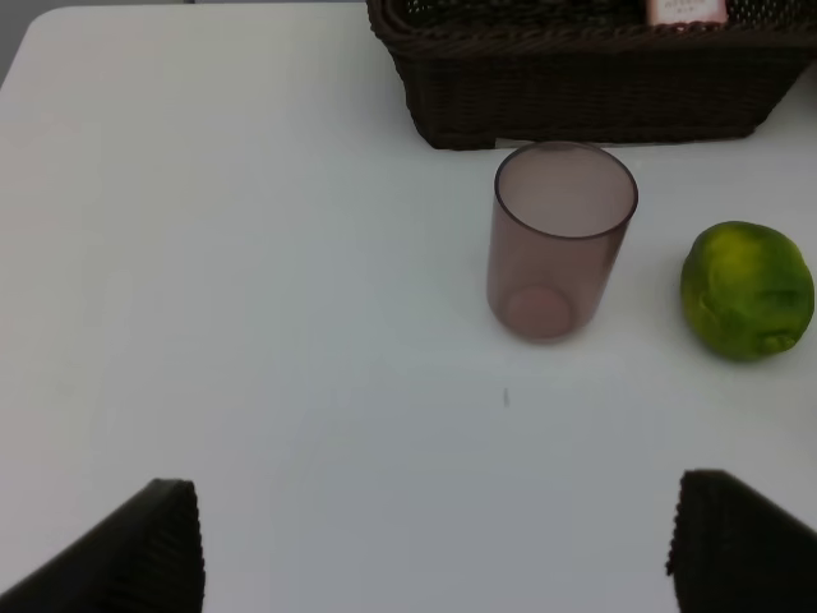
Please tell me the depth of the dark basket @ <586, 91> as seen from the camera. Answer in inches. Around 19.1 inches
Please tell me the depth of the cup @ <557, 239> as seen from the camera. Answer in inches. Around 14.0 inches
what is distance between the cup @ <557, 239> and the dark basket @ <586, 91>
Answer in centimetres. Around 17.1 centimetres
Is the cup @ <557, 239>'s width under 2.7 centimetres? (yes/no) No
